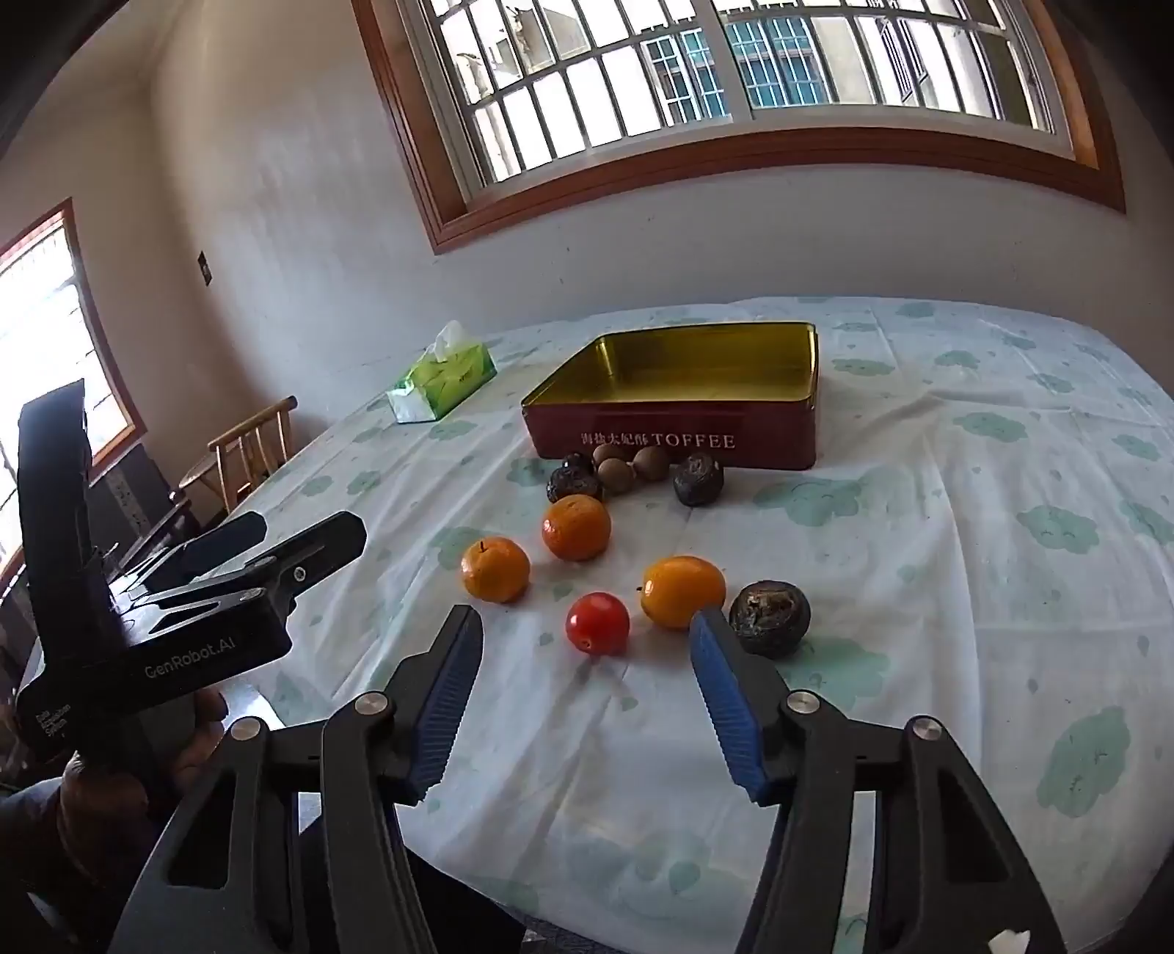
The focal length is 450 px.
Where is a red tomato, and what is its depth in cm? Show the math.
Location: (596, 621)
Opposite edges: (566, 623), (629, 623)
Size in the image = 629 - 566 = 63 px
Physical size ≈ 3.0 cm
Depth = focal length × physical size / size in the image = 450 × 3.0 / 63 = 21.4 cm
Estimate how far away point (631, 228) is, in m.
0.747
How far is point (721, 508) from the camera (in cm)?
27.4
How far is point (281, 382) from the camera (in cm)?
181.5
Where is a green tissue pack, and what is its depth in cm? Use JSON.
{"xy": [454, 365], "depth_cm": 57.4}
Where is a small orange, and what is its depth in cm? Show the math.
Location: (577, 525)
Opposite edges: (541, 528), (610, 528)
Size in the image = 610 - 541 = 69 px
Physical size ≈ 4.1 cm
Depth = focal length × physical size / size in the image = 450 × 4.1 / 69 = 26.7 cm
